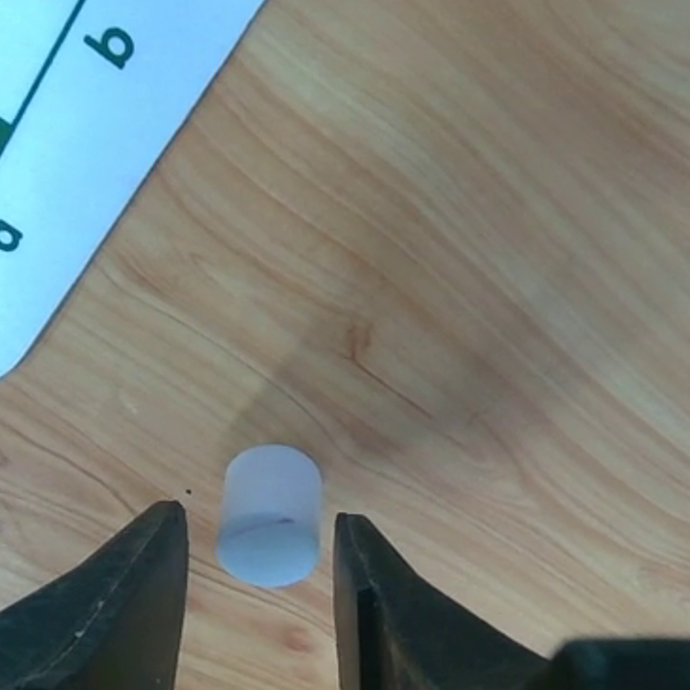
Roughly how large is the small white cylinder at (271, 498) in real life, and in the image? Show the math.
Physical size: about 2.7 cm
Edges: (264, 584), (276, 445)
Size in the image = sqrt((276 - 264)^2 + (584 - 445)^2) = 140 px
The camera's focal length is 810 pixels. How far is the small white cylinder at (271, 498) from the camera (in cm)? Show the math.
Depth = focal length * physical size / size in the image = 810 * 2.7 / 140 = 15.6 cm
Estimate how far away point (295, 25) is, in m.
0.117
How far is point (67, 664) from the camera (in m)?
0.079
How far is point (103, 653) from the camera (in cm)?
8.5
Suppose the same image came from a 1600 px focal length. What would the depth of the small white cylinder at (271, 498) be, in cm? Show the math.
Depth = focal length * physical size / size in the image = 1600 * 2.7 / 140 = 30.9 cm
